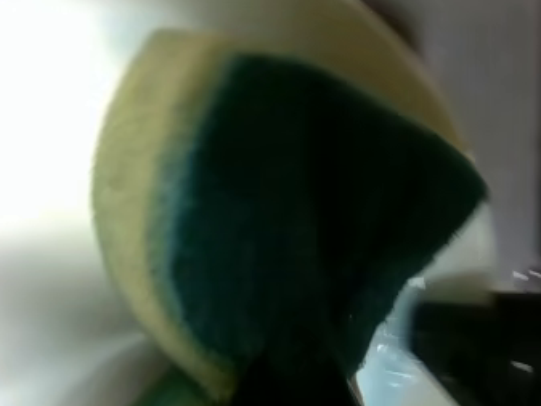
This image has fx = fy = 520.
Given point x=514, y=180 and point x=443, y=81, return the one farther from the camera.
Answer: point x=514, y=180
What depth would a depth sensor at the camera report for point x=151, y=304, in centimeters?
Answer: approx. 10.5 cm
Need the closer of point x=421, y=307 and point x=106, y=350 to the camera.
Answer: point x=106, y=350
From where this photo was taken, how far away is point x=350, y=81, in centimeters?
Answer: approx. 11.9 cm
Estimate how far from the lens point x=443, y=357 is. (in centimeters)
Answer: approx. 13.1 cm
